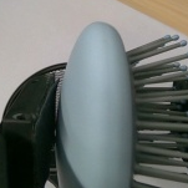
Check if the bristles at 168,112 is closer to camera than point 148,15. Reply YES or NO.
YES.
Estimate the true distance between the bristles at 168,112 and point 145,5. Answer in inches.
About 13.6 in.
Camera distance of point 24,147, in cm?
About 7.4 cm.
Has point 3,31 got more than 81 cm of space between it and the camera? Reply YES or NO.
NO.
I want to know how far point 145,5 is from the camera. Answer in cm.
About 40.3 cm.
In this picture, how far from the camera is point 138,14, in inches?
About 14.6 in.
